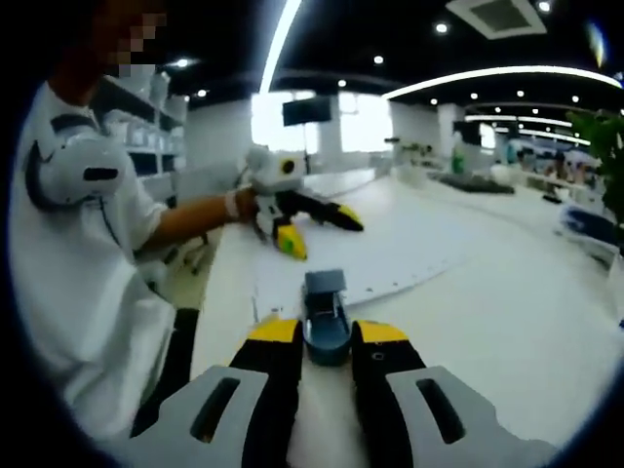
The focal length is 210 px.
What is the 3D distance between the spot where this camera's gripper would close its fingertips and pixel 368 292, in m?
0.046

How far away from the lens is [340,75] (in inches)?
142.20

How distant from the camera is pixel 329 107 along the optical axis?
81.45 inches

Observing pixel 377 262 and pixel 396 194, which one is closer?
pixel 377 262

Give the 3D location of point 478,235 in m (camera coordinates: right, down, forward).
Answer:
(0.226, 0.012, 0.241)

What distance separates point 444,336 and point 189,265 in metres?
2.112

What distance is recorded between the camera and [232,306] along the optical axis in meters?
0.156

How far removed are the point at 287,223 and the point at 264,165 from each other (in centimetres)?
10.0

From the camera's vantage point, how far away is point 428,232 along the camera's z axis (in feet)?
0.888

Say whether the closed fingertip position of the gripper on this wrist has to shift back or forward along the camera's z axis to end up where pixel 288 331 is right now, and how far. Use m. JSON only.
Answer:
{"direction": "back", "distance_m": 0.036}

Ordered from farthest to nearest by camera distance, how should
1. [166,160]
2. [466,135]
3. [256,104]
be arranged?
1. [256,104]
2. [466,135]
3. [166,160]

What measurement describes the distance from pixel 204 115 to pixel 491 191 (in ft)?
15.598

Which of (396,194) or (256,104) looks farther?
(256,104)

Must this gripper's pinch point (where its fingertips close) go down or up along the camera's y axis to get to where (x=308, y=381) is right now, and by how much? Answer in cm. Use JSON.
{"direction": "down", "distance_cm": 3.0}

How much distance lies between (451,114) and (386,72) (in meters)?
2.259

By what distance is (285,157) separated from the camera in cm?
28.8

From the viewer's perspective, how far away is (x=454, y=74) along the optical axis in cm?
258.1

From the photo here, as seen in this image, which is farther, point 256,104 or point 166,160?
point 256,104

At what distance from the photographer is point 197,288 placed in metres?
1.351

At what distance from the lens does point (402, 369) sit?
0.062m

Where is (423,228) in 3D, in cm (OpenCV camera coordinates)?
(15.1, 0.2, 28.6)

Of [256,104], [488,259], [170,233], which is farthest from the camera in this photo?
[256,104]

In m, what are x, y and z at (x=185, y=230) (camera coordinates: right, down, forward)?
(-0.279, 0.007, 0.353)

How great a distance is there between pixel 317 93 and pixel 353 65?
110.8 cm

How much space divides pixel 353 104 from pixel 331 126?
83.1 centimetres

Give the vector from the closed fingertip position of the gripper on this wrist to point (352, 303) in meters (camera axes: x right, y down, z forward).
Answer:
(0.012, 0.005, 0.027)

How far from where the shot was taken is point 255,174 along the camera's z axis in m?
0.298
